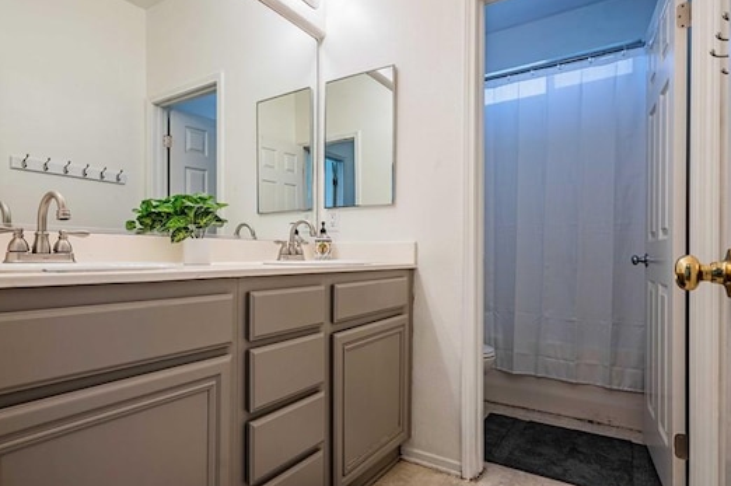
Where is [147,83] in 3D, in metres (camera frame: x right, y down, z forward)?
(-0.77, -0.56, 1.53)

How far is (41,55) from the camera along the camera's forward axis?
1.26 meters

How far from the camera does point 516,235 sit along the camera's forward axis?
2727mm

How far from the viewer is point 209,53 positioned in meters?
1.77

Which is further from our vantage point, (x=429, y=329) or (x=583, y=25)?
(x=583, y=25)

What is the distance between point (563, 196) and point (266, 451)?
2182 mm

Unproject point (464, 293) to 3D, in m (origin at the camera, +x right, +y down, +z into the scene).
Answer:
(0.40, 0.21, 1.82)

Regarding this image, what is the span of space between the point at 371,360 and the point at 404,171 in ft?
2.82

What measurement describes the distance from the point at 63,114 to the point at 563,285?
2.50m

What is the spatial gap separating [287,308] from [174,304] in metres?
0.37

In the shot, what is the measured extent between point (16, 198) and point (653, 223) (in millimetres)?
2364

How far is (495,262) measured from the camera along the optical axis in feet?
9.15

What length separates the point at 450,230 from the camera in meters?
1.87

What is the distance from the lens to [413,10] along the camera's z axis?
6.52 feet

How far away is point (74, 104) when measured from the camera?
1.33m

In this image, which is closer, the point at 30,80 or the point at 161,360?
the point at 161,360

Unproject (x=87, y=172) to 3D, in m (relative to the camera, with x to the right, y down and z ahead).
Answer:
(-0.88, -0.22, 1.34)

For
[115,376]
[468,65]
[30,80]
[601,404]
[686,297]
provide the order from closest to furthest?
[115,376], [30,80], [686,297], [468,65], [601,404]

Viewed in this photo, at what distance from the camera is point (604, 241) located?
247cm

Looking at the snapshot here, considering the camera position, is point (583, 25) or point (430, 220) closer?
point (430, 220)

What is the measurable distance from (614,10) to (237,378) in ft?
9.20

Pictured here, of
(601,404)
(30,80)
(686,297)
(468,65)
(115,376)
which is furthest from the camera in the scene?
(601,404)

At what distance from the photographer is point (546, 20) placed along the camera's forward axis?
9.05ft
